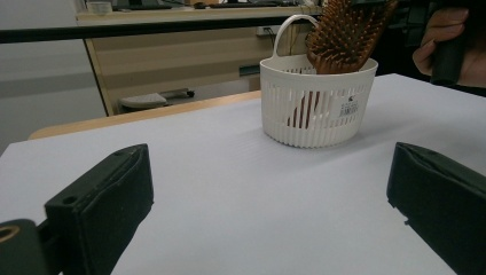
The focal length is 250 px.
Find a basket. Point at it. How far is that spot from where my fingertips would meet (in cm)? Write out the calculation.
Where the fingertips would meet: at (264, 154), depth: about 11.4 cm
Basket: at (313, 103), depth: about 29.9 cm
Ahead = object depth - fingertip depth = 29.9 - 11.4 = 18.5 cm
Right of the fingertips: about 7.5 cm
Down from the fingertips: about -4.8 cm
Total distance = sqrt(ahead^2 + right^2 + down^2) = sqrt(18.5^2 + 7.5^2 + (-4.8)^2) = 20.5 cm
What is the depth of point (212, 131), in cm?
38.3
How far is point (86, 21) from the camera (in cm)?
110.4
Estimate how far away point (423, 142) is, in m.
0.343
